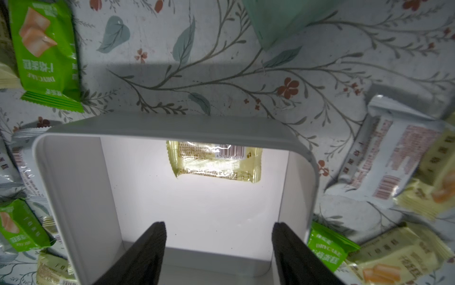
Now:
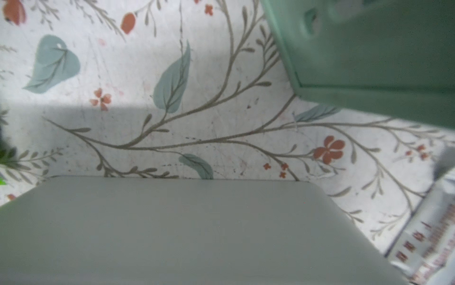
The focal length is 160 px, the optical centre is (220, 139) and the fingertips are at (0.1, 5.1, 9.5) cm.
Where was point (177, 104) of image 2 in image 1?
[187, 57]
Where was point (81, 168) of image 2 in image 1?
[127, 104]
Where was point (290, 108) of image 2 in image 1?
[259, 58]
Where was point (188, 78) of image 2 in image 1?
[193, 40]
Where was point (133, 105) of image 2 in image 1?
[160, 59]
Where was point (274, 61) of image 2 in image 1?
[247, 26]
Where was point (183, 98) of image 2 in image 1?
[190, 53]
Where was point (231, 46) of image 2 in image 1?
[220, 17]
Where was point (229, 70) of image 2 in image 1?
[219, 33]
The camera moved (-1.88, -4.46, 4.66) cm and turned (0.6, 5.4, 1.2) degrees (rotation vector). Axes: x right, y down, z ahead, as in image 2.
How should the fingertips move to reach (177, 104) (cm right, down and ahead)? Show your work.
Match in image 1: (187, 57)
Lens distortion: small, but non-square pixels can throw off triangulation
Estimated depth ~ 8.6 cm
Right of the camera ~ -2.3 cm
Down from the camera ~ -1.7 cm
Offset = (right, down, depth) - fingertips = (-2.3, -1.7, 8.6) - (0.1, 5.1, 9.5) = (-2.4, -6.8, -0.9) cm
Between the fingers? no
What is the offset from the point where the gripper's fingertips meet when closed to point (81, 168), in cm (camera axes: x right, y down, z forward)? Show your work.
Match in image 1: (127, 104)
Lens distortion: small
Corrected for the turn = (127, 104) rotated by (-0.6, -5.4, -1.2) degrees = (105, 106)
Shift in y = 106 - 168 = -62 px
Pixels from centre = 106 - 139 = -33 px
Depth = (focal length * move down - pixels from centre * move ahead) / shift = (160 * (-4.46) - (-33) * 4.66) / (-62) = (-713.6 - (-153.78)) / (-62) = -559.82 / (-62) = 9.0 cm
Right of the camera = (x - centre x) * depth / focal length = (81 - 220) * 9.0 / 160 = -7.8 cm
Down from the camera = (y - centre y) * depth / focal length = (168 - 139) * 9.0 / 160 = 1.6 cm
Offset = (right, down, depth) - fingertips = (-7.8, 1.6, 9.0) - (0.1, 5.1, 9.5) = (-7.9, -3.5, -0.5) cm
Between the fingers? no
